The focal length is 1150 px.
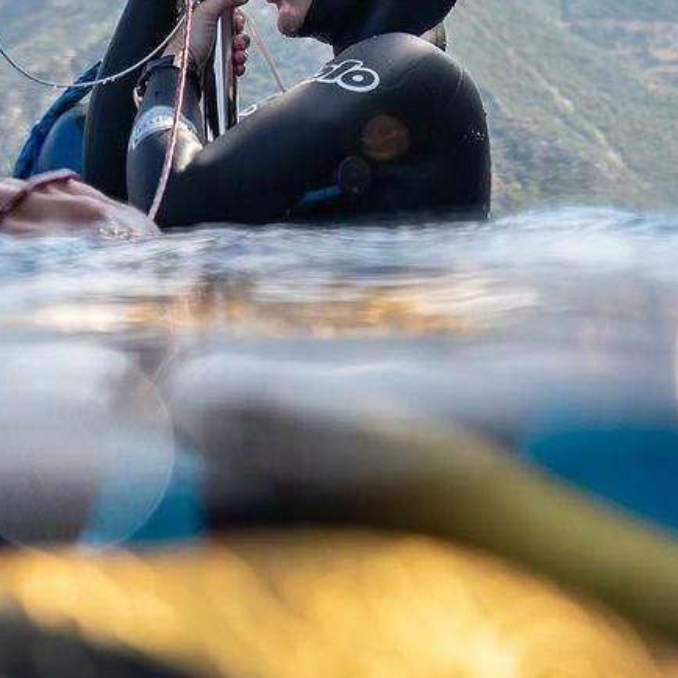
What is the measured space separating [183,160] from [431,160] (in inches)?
33.8

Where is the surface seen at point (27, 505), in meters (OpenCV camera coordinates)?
(-0.28, 0.15, 1.04)

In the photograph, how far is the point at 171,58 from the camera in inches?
181

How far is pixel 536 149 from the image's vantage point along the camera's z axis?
73.3 m

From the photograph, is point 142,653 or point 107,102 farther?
point 107,102

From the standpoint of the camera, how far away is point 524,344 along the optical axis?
5.32 ft

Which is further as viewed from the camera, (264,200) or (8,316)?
(264,200)

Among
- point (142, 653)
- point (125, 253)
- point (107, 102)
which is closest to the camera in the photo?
point (142, 653)

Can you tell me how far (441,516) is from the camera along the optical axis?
44.8 inches

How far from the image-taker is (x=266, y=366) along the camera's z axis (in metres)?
1.46

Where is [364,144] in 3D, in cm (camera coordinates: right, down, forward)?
(8, -63, 370)

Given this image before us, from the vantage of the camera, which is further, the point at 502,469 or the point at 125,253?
the point at 125,253

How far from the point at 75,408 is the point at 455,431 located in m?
0.42

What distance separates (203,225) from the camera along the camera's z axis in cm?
361

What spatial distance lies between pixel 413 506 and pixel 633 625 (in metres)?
0.21

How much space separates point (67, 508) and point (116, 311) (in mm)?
837

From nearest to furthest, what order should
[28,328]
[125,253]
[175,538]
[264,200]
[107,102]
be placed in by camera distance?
[175,538]
[28,328]
[125,253]
[264,200]
[107,102]

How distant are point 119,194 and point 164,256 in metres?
2.52

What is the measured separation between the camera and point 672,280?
2.08 m

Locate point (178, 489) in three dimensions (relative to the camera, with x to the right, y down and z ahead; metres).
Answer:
(-0.15, 0.14, 1.11)

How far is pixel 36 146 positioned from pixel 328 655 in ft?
18.5

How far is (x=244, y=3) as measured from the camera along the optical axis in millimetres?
4447

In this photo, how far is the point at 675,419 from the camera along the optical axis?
55.3 inches
